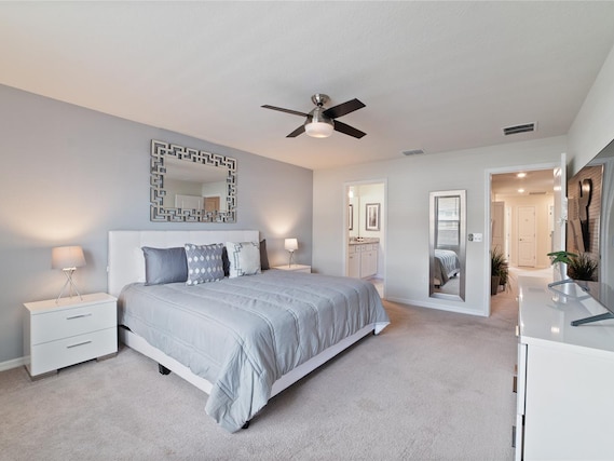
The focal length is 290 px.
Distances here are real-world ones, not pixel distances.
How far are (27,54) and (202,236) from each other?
2.38 m

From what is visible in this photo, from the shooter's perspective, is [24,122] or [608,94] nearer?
[608,94]

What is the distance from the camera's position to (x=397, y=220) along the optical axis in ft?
16.4

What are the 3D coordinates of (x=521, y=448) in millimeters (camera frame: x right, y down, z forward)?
(894, 906, 1148)

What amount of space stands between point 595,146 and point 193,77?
130 inches

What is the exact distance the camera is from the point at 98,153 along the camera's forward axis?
10.6 feet

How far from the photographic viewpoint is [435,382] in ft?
7.77

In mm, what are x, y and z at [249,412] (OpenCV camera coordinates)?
(-351, 1136, 1798)

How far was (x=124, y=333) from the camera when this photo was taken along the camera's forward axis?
310 cm

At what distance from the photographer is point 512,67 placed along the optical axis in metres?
2.09

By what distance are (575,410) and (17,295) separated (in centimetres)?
406

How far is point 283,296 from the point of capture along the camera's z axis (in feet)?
8.76

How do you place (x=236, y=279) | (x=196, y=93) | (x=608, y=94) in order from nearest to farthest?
(x=608, y=94) → (x=196, y=93) → (x=236, y=279)

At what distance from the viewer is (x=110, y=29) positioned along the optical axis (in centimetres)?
187

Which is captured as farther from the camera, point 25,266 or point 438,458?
point 25,266

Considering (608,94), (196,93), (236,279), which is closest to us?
(608,94)

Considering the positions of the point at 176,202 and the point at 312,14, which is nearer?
the point at 312,14

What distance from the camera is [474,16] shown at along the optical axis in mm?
1612

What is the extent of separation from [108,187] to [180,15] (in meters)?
2.28

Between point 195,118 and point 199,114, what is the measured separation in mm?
123

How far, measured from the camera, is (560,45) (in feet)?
5.98

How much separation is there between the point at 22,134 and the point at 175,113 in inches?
52.4

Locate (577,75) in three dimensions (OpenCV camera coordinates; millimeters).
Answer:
(2128, -1219, 2147)
